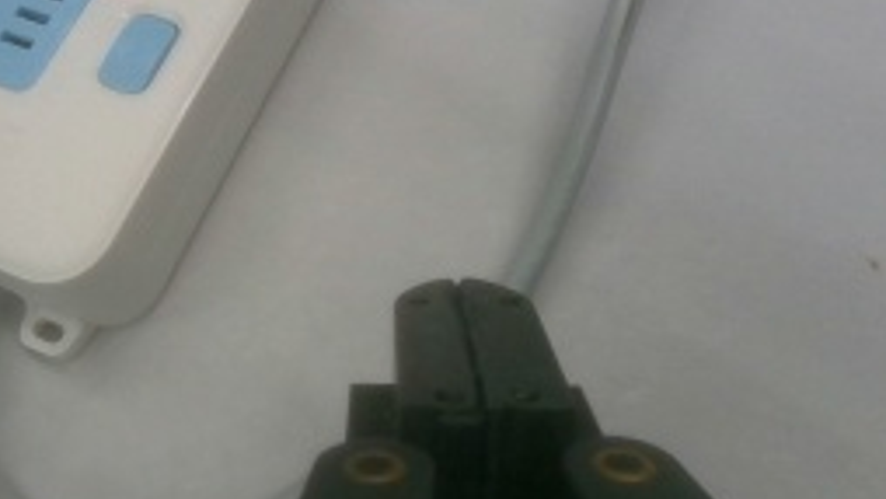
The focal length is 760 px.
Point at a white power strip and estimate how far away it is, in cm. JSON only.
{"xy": [29, 134], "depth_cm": 14.5}
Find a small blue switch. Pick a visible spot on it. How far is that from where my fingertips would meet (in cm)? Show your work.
Where the fingertips would meet: pixel (449, 333), depth ≈ 11.2 cm
Small blue switch: pixel (148, 36), depth ≈ 15.1 cm
Forward = object depth − fingertip depth = 15.1 − 11.2 = 3.9 cm
Right of the fingertips ≈ -5.7 cm
Down from the fingertips ≈ -5.7 cm
Distance = √(forward² + right² + down²) = √(3.9² + (-5.7)² + (-5.7)²) = 9.0 cm
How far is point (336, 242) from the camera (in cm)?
16.7
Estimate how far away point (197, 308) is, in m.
0.164
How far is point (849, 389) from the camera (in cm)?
15.3
